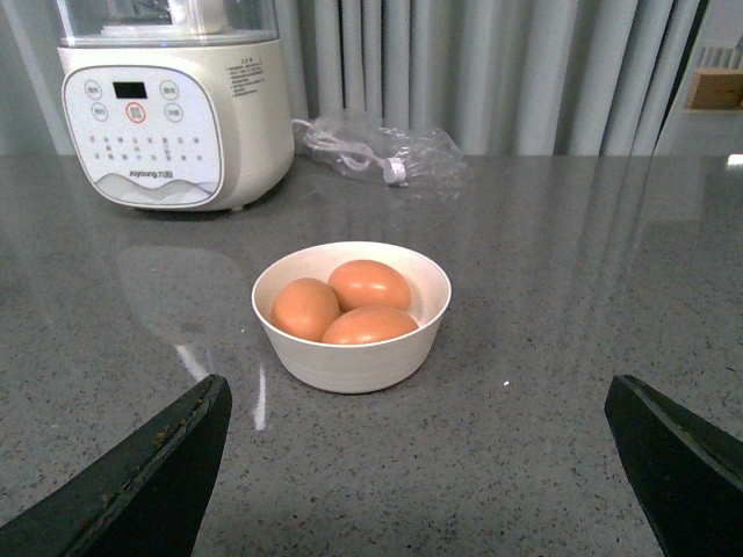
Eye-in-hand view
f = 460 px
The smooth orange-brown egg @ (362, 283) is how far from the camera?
29.3 centimeters
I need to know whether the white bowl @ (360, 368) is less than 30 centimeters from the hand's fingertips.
yep
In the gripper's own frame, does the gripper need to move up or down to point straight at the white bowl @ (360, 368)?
down
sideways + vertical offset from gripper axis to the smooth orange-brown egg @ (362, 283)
1.5 centimeters left, 7.7 centimeters down
